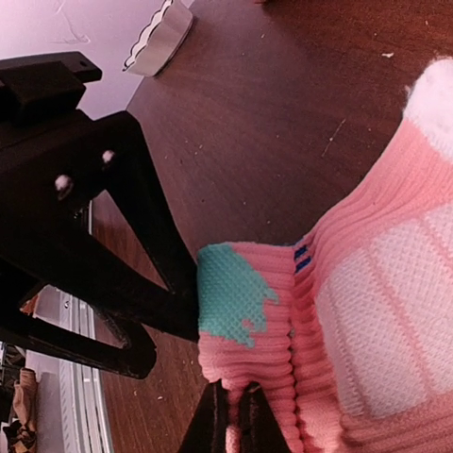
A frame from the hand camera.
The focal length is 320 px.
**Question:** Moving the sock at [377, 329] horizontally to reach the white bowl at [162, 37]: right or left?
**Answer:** Left

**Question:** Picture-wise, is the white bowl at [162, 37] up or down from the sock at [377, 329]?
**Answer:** Up

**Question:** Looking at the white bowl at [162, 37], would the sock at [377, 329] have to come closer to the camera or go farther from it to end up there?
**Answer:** Farther

